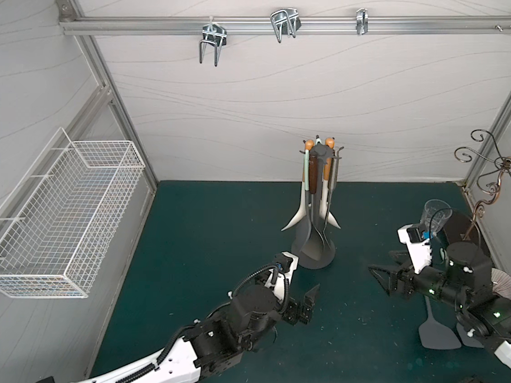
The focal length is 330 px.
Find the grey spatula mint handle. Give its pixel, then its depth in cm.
(434, 335), 85.2 cm
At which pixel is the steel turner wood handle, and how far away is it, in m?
(317, 152), 0.737 m
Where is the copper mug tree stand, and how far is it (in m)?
(494, 176), 0.863 m
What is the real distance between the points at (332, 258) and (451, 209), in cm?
40.6
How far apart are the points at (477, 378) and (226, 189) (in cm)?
95.1
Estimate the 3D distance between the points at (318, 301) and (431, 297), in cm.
22.7
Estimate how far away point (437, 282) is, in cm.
61.9
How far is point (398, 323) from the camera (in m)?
0.896
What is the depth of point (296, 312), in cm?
64.7
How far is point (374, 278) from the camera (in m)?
0.703
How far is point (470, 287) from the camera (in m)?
0.550
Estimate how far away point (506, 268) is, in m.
1.065
